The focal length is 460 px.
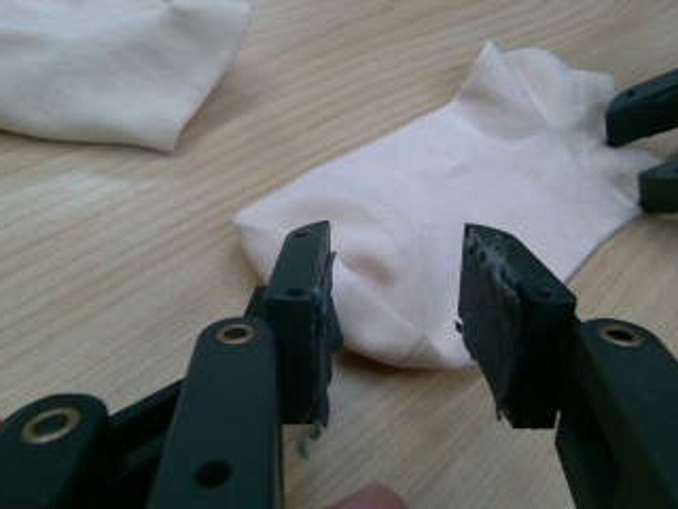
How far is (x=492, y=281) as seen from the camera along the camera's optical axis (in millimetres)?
83

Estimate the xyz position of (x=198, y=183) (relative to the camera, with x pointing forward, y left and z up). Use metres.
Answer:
(0.150, 0.045, 0.023)

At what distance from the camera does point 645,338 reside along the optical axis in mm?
65

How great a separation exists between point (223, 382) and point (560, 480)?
0.307 feet

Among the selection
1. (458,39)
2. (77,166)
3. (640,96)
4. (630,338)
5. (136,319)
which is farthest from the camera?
(458,39)

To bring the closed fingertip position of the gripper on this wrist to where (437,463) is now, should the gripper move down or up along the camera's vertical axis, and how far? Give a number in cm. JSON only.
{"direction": "down", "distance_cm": 4.2}

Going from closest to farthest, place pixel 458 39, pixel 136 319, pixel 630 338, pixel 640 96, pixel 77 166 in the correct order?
pixel 630 338
pixel 136 319
pixel 77 166
pixel 640 96
pixel 458 39

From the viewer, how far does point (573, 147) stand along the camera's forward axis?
0.185m

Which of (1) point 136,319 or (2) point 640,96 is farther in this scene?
(2) point 640,96

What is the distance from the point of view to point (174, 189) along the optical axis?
14.7cm

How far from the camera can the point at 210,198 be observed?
0.147 meters

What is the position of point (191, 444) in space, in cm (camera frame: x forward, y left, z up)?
(5.1, 1.6, -2.1)

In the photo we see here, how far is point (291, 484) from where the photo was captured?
0.102 metres

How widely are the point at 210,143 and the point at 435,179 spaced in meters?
0.080

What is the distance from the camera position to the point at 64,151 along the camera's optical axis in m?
0.150

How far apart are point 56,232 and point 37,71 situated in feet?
0.171

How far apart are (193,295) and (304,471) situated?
5.4 centimetres

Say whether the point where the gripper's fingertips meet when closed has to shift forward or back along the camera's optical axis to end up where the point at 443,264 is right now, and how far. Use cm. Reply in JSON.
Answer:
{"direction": "forward", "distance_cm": 1.8}

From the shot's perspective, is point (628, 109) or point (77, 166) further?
point (628, 109)

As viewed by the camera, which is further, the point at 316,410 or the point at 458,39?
the point at 458,39

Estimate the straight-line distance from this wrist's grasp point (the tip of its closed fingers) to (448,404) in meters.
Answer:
0.035

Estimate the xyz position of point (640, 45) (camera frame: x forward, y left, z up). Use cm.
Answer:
(26.0, -17.5, 12.1)

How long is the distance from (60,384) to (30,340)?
1.5 cm

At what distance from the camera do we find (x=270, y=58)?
19.7 centimetres

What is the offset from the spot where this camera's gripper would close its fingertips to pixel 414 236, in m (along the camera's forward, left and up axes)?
(0.015, -0.008, 0.013)

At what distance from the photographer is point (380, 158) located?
166 millimetres

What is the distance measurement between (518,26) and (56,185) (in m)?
0.239
